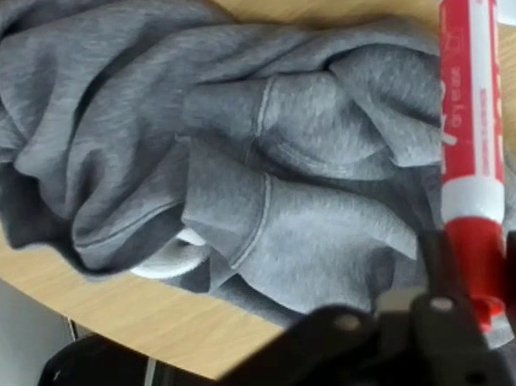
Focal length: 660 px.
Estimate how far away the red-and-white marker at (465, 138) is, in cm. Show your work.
True span ≈ 1.6 cm
Opposite edges: (443, 139), (502, 138)
Apparent span = √((502 - 443)² + (139 - 138)²) = 59 px
Depth = focal length × true span / apparent span = 660 × 1.6 / 59 = 17.9 cm
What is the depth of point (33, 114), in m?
0.374
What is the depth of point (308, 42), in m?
0.363
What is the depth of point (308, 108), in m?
0.359
